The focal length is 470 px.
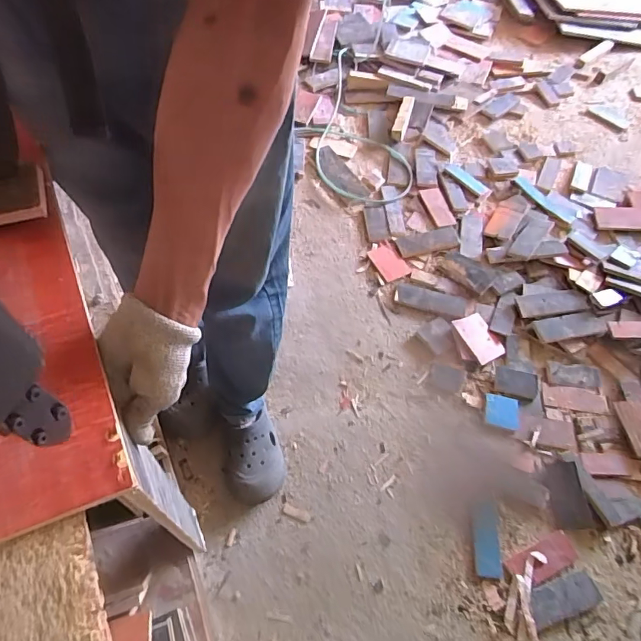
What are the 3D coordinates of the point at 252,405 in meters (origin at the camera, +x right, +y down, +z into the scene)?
(-0.141, 0.178, 0.969)

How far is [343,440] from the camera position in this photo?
1063 mm

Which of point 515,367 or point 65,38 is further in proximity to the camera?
point 515,367

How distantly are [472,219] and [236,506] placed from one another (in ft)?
3.529

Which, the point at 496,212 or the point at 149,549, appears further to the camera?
the point at 496,212

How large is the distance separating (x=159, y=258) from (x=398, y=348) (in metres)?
0.904

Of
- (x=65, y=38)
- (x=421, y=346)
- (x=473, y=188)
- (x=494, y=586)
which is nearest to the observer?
(x=65, y=38)

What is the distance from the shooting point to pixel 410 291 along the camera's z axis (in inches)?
51.31

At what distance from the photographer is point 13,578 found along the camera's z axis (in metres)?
0.319

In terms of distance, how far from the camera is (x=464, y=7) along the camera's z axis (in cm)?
219.5

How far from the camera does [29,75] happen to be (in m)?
0.445

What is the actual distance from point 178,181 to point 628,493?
3.709ft

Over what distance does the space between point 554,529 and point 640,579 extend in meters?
0.171

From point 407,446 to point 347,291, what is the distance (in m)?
0.455

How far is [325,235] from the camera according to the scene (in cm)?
144.1

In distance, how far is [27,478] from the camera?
0.347 metres

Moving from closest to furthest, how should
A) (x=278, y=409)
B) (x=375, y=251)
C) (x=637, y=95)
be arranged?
1. (x=278, y=409)
2. (x=375, y=251)
3. (x=637, y=95)

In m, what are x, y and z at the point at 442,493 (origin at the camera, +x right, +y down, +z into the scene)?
(0.265, 0.378, 1.026)

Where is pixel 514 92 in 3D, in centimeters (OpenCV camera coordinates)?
(72.6, -85.2, 184.6)

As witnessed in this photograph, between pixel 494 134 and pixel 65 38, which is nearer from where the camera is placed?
pixel 65 38

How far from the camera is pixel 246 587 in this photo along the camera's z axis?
2.890 feet

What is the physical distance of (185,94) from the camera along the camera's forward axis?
0.338 meters

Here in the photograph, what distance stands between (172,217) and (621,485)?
110.5 centimetres
